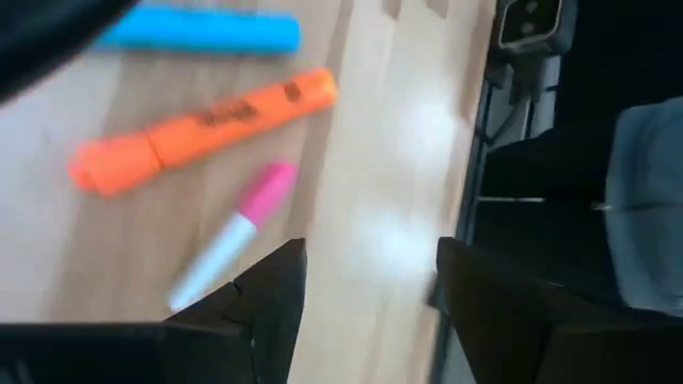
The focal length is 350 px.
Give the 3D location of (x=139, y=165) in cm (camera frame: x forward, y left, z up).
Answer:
(15.0, 8.9, 1.3)

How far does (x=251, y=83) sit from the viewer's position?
0.612ft

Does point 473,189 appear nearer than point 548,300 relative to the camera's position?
No

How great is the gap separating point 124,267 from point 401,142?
0.621 ft

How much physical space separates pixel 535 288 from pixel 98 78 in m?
0.181

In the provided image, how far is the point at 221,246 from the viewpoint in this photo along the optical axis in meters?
0.177

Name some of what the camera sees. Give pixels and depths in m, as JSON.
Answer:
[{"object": "orange marker", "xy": [204, 128], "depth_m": 0.163}, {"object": "blue marker", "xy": [197, 33], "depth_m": 0.150}, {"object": "pink-and-white marker", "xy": [229, 237], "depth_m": 0.176}]

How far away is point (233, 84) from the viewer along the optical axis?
0.181m

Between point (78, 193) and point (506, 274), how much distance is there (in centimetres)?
16.7

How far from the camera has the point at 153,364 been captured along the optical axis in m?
0.036

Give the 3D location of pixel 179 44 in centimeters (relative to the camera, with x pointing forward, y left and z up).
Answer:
(14.9, 7.1, 6.6)

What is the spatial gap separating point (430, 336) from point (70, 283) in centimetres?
24.3

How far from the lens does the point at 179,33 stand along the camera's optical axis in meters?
0.146

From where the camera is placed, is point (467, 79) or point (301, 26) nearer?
point (301, 26)

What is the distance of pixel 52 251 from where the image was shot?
0.470 feet

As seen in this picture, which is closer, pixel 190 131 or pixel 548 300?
pixel 548 300

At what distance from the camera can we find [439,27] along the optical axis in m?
0.275

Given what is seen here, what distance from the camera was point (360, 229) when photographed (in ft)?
0.779
